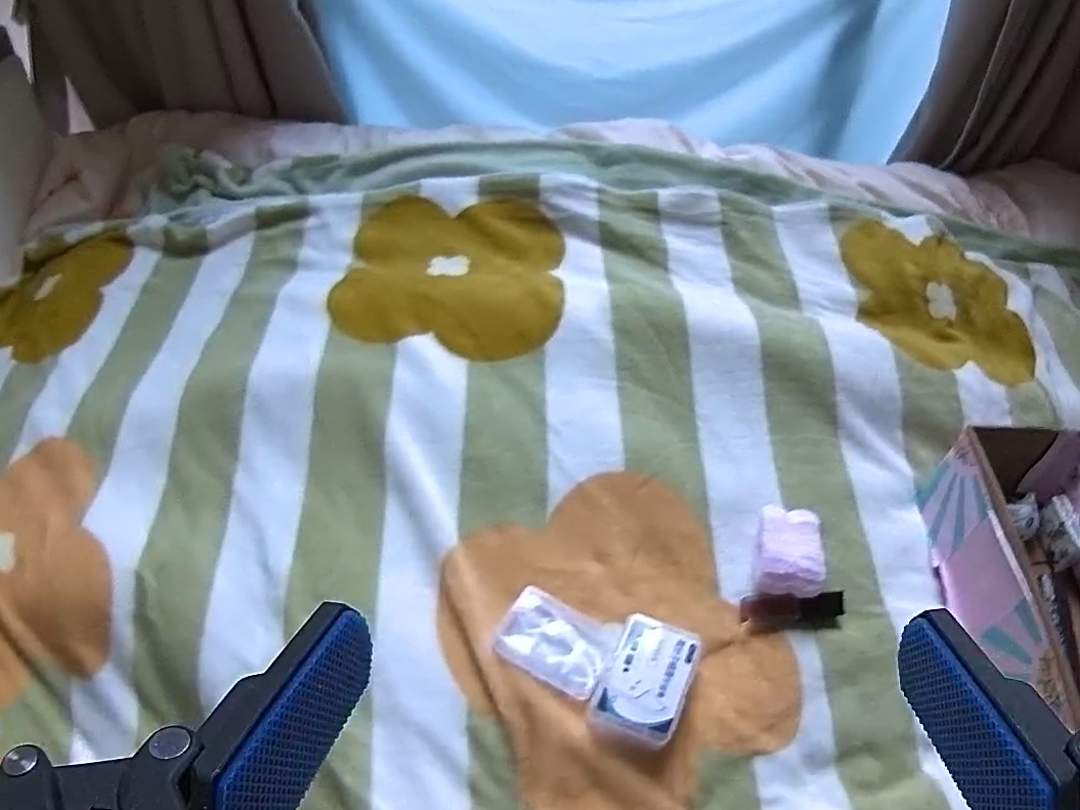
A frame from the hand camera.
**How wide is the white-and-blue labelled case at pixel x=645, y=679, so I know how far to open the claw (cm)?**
6.3 centimeters

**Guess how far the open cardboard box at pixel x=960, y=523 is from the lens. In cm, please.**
49.3 centimeters

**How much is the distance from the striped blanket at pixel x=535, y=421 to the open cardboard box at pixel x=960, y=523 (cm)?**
38.5 centimeters

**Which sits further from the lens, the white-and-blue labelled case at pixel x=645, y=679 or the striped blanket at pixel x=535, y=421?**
The striped blanket

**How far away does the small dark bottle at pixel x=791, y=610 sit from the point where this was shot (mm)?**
481 millimeters

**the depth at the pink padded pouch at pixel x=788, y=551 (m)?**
0.490 meters

